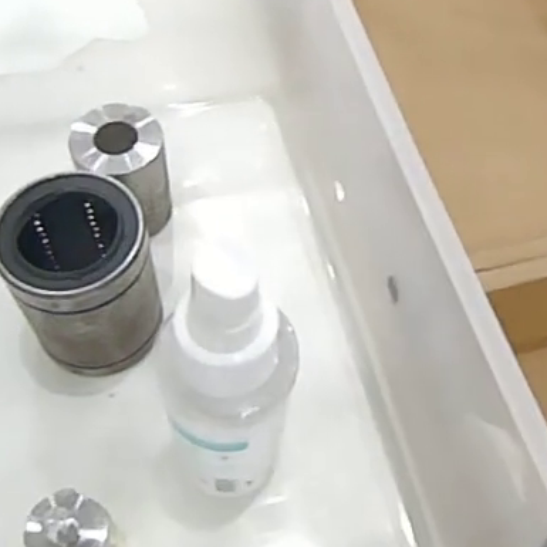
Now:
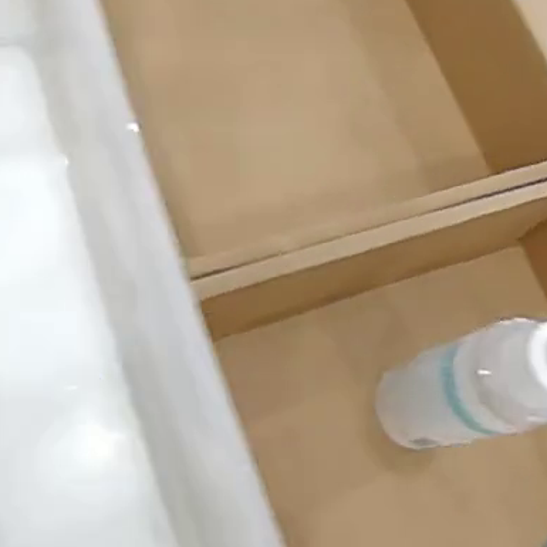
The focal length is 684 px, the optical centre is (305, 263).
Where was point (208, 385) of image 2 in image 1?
[500, 363]
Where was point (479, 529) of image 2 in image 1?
out of view
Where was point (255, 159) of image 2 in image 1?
[489, 194]
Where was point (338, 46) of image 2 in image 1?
out of view
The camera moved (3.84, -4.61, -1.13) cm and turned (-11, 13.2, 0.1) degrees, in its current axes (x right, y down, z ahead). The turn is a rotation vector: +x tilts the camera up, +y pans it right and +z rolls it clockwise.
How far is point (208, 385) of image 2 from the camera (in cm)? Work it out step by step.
Same point in image 1: (500, 363)
Lens distortion: small
With the camera's turn undone = (500, 363) rotated by (11, -13.2, -0.1) degrees = (336, 229)
Shift in y = 229 − 385 = -156 px
Pixels from centre = 229 − 263 = -34 px
Depth = (focal length × move down − pixels from centre × move ahead) / shift = (684 × (-4.61) − (-34) × (-1.13)) / (-156) = (-3153.24 − 38.42) / (-156) = -3191.66 / (-156) = 20.5 cm
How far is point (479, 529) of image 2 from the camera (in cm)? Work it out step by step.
Same point in image 1: out of view, so can't triangulate
Depth by eye ≈ 31.0 cm
